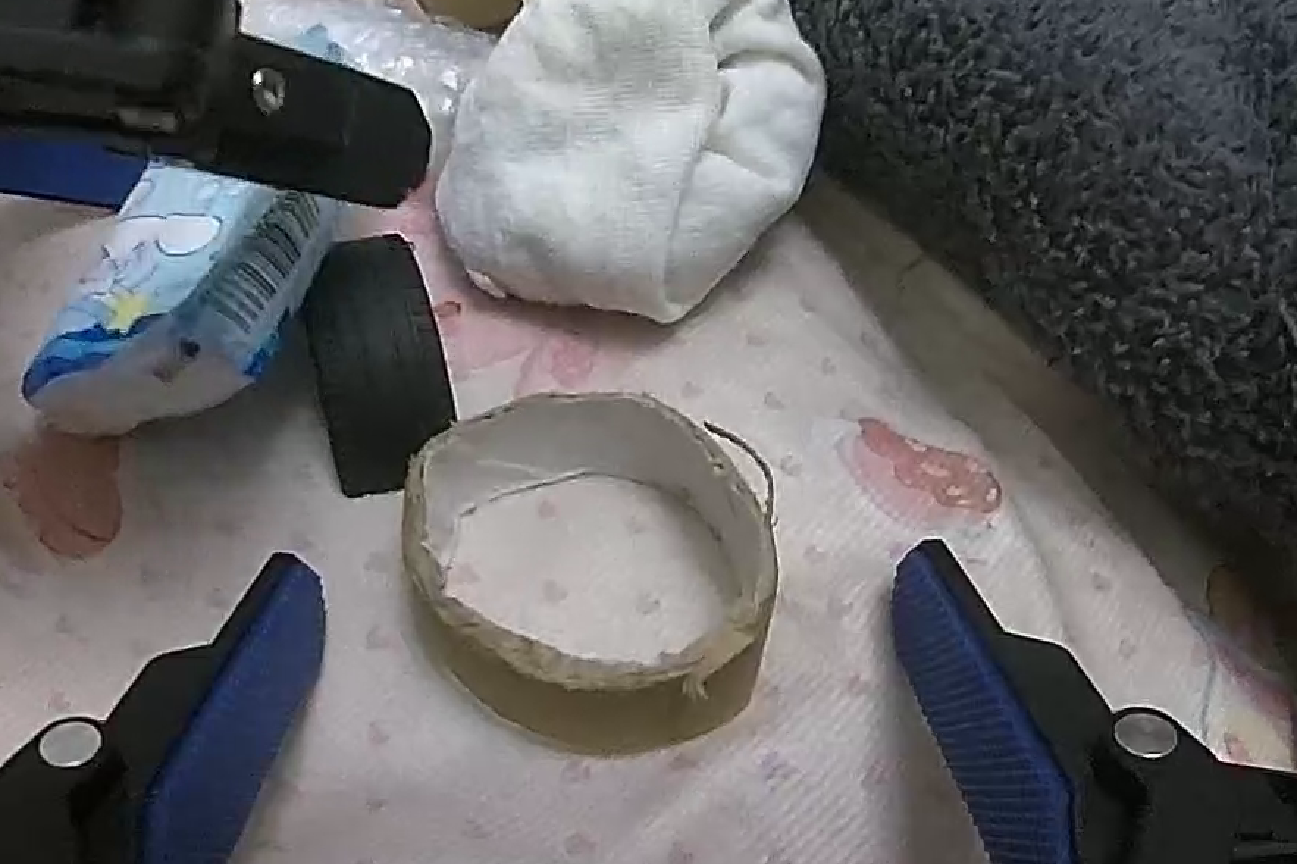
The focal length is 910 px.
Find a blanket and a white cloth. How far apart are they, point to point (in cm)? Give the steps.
Blanket: pixel (1249, 88), depth ≈ 11.0 cm
White cloth: pixel (636, 128), depth ≈ 14.9 cm
Gap across the image ≈ 9.3 cm
Depth gap = 14.9 - 11.0 = 3.9 cm
Distance = √(gap across the image² + depth gap²) = √(9.3² + 3.9²) = 10.1 cm
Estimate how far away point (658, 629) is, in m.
0.12
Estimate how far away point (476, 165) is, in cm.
16.0
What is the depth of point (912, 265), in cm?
16.9
